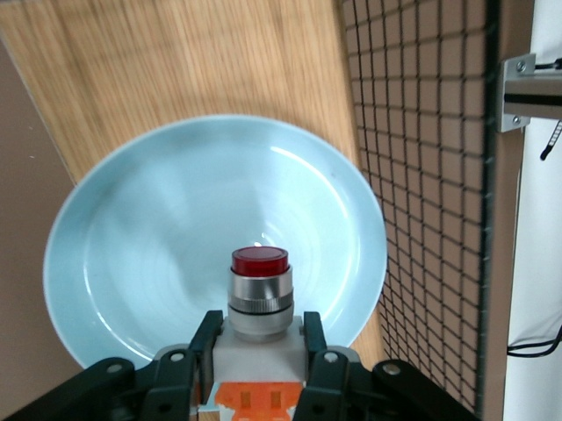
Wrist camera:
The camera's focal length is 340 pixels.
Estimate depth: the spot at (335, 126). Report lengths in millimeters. about 190mm
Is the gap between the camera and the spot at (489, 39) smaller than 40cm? yes
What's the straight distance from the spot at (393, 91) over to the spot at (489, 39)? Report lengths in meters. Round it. about 0.08m
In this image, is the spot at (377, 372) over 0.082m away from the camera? yes
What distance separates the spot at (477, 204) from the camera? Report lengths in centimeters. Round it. about 12cm
